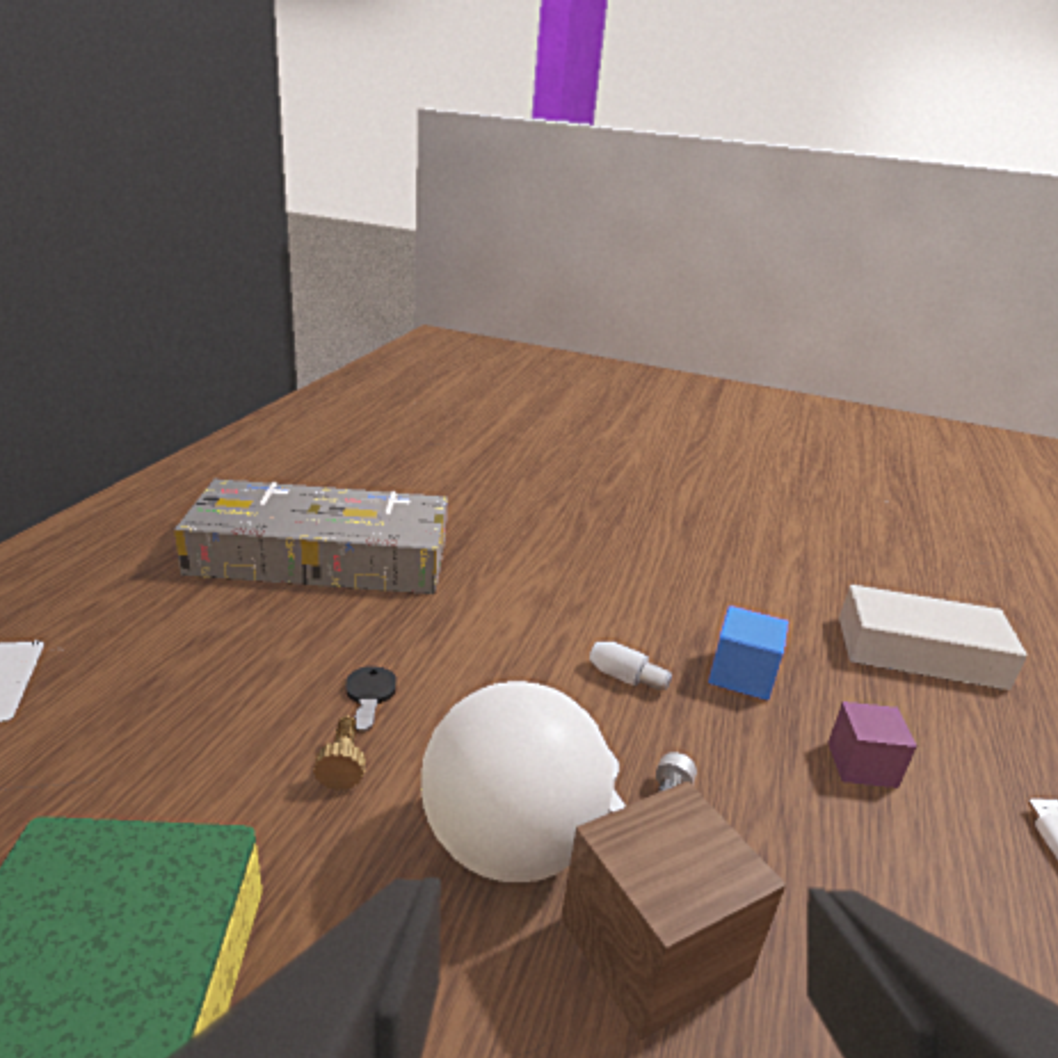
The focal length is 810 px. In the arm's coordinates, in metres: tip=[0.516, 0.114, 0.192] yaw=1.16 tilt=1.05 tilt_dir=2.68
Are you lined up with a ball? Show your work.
Ball: pixel (515, 780)
Spot straight below the gripper: below the image
Error right in the image ≈ -0.010 m
Error up in the image ≈ 0.117 m
Image right, in the arm's axes = (cos(yaw), sin(yaw)) = (cos(1.16), sin(1.16)) = (0.399, 0.917)
Image up, in the arm's axes = (-sin(yaw), cos(yaw)) = (-0.917, 0.399)
Move = error right × image right + error up × image up = -0.010 × (0.399, 0.917) + 0.117 × (-0.917, 0.399) = (-0.111, 0.038) m
Goal = tip + move = (0.516, 0.114) + (-0.111, 0.038) = (0.405, 0.152) m
Distance to move = √((-0.111)² + 0.038²) = 0.117 m
Lined up (within 0.02 m)? 0.117 ≥ 0.02, so no
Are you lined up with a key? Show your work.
Key: pixel (369, 693)
Spot straight below the gripper: below the image
Error right in the image ≈ -0.075 m
Error up in the image ≈ 0.212 m
Image right, in the arm's axes = (cos(yaw), sin(yaw)) = (cos(1.16), sin(1.16)) = (0.399, 0.917)
Image up, in the arm's axes = (-sin(yaw), cos(yaw)) = (-0.917, 0.399)
Move = error right × image right + error up × image up = -0.075 × (0.399, 0.917) + 0.212 × (-0.917, 0.399) = (-0.224, 0.016) m
Goal = tip + move = (0.516, 0.114) + (-0.224, 0.016) = (0.292, 0.130) m
Distance to move = √((-0.224)² + 0.016²) = 0.225 m
Lined up (within 0.02 m)? 0.225 ≥ 0.02, so no
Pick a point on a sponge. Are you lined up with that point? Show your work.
Sponge: pixel (81, 963)
Spot straight below the gripper: below the image
Error right in the image ≈ -0.123 m
Error up in the image ≈ 0.063 m
Image right, in the arm's axes = (cos(yaw), sin(yaw)) = (cos(1.16), sin(1.16)) = (0.399, 0.917)
Image up, in the arm's axes = (-sin(yaw), cos(yaw)) = (-0.917, 0.399)
Move = error right × image right + error up × image up = -0.123 × (0.399, 0.917) + 0.063 × (-0.917, 0.399) = (-0.107, -0.088) m
Goal = tip + move = (0.516, 0.114) + (-0.107, -0.088) = (0.409, 0.026) m
Distance to move = √((-0.107)² + (-0.088)²) = 0.139 m
Lined up (within 0.02 m)? 0.139 ≥ 0.02, so no
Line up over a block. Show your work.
Block: pixel (668, 906)
Spot straight below the gripper: below the image
Error right in the image ≈ 0.035 m
Error up in the image ≈ 0.085 m
Image right, in the arm's axes = (cos(yaw), sin(yaw)) = (cos(1.16), sin(1.16)) = (0.399, 0.917)
Image up, in the arm's axes = (-sin(yaw), cos(yaw)) = (-0.917, 0.399)
Move = error right × image right + error up × image up = 0.035 × (0.399, 0.917) + 0.085 × (-0.917, 0.399) = (-0.064, 0.066) m
Goal = tip + move = (0.516, 0.114) + (-0.064, 0.066) = (0.452, 0.180) m
Distance to move = √((-0.064)² + 0.066²) = 0.092 m
Lined up already (within 0.02 m)? 0.092 ≥ 0.02, so no
